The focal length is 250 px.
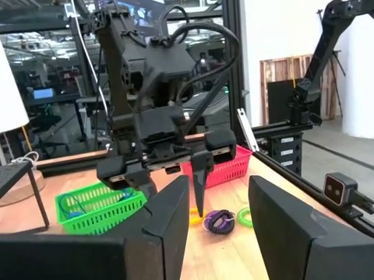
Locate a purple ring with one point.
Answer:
(224, 222)

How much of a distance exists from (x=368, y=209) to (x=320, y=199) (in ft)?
0.31

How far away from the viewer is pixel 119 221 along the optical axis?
18.71 inches

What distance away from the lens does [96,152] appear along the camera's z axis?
3.026 feet

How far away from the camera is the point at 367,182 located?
2058 millimetres

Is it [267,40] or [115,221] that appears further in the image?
[267,40]

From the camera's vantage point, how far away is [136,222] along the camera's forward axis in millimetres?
65

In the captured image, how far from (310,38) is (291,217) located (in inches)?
152.35

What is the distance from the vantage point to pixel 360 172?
7.383 feet

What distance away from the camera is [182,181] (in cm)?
9.6

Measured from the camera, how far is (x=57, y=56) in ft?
11.21

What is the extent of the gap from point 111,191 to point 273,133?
1.988 ft

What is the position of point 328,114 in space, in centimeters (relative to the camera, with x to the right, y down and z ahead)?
(211.8, -37.6, 368.3)

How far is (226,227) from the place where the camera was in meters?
0.44

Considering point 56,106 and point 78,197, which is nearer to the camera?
point 78,197

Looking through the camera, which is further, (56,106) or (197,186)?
(56,106)

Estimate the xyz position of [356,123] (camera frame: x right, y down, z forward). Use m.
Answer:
(2.156, -0.204, 3.142)

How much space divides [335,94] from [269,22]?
1.45 meters
